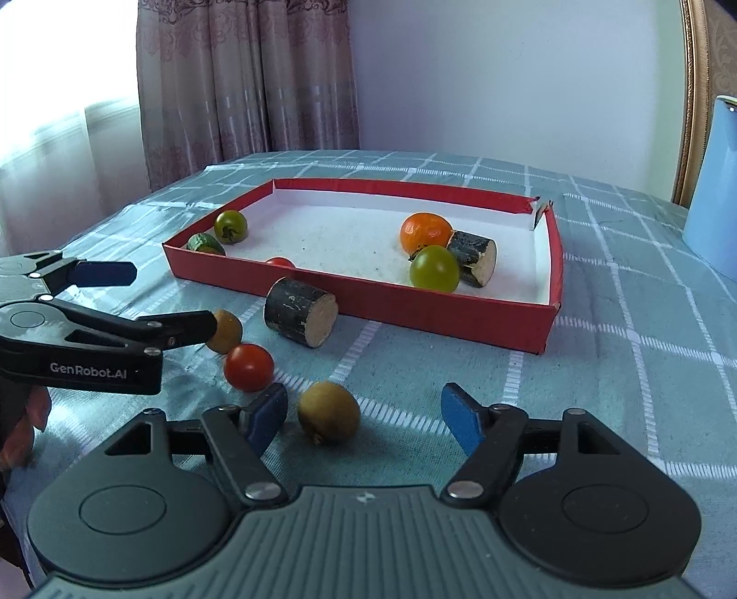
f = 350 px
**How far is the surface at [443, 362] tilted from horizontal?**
0°

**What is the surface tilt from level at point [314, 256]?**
1°

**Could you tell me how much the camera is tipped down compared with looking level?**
35°

